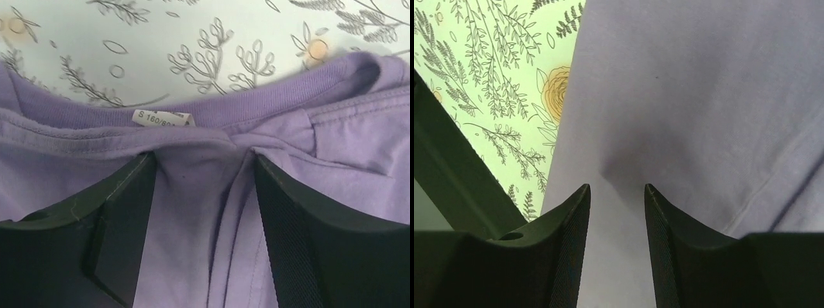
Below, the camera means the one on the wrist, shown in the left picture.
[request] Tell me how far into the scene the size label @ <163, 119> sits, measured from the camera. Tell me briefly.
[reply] Close to 14.8 cm.
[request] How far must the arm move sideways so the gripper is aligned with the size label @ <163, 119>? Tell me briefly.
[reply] 1.9 cm left, more or less.
